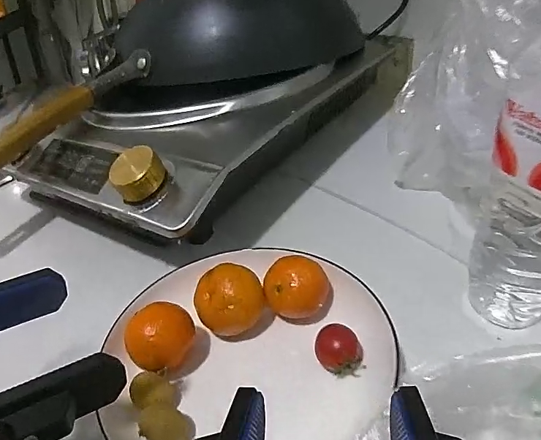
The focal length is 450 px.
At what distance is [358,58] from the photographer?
47.6cm

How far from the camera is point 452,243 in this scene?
337mm

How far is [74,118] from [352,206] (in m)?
0.28

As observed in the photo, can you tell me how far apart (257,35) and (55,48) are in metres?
0.77

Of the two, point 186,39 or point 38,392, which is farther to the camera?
point 186,39

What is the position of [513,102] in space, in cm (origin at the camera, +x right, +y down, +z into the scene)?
(12.0, -6.3, 19.9)

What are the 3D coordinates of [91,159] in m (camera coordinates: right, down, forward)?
(-0.157, -0.056, 0.373)

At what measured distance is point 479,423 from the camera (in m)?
0.20

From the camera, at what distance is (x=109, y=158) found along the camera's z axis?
36.3cm

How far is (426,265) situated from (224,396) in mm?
177

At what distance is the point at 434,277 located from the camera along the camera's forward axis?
0.31m

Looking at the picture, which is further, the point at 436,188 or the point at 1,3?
the point at 1,3

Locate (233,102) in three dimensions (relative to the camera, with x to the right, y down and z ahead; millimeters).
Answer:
(-33, -102, 384)

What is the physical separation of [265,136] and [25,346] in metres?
0.25

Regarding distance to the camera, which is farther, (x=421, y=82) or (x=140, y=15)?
(x=140, y=15)

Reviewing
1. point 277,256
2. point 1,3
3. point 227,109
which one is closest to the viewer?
point 277,256

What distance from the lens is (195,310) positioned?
297 mm

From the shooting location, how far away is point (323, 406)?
0.23 meters

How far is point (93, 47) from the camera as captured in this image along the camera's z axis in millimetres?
682

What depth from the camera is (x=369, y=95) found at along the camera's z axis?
586mm

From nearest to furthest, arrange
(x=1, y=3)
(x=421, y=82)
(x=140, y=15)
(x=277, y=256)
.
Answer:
(x=277, y=256) → (x=421, y=82) → (x=140, y=15) → (x=1, y=3)

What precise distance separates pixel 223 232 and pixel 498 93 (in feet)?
0.80

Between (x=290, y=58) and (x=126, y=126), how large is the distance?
167 millimetres
